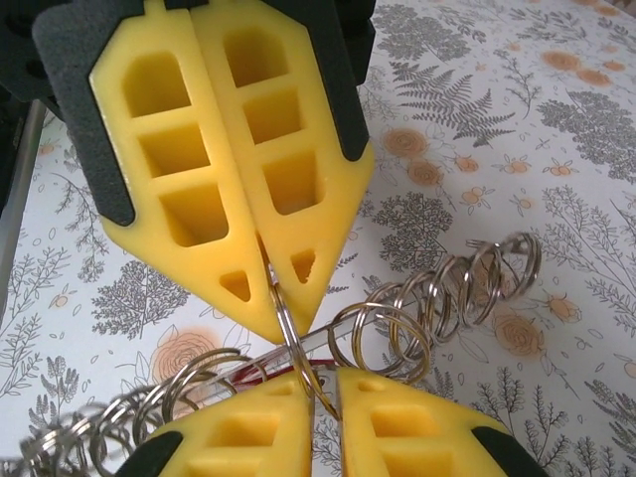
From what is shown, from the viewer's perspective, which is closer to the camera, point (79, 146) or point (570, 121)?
point (79, 146)

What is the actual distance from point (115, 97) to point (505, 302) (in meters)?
0.25

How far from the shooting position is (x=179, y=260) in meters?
0.07

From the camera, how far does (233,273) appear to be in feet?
0.23

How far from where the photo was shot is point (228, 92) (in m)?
0.07

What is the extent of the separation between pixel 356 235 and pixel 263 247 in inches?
8.52

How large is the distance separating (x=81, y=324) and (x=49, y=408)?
51mm

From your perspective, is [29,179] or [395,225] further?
[29,179]

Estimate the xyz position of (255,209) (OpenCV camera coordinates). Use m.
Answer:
(-0.012, -0.005, 0.072)

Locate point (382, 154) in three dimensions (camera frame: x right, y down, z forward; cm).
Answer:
(5.4, -7.3, 34.1)

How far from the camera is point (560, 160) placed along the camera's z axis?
334 mm

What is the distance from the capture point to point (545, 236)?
0.935 feet

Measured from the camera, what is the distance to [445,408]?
69mm

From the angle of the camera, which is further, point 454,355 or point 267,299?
point 454,355

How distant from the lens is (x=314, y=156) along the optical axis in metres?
0.07

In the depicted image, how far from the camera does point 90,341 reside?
240 mm

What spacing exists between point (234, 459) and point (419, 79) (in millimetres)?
426
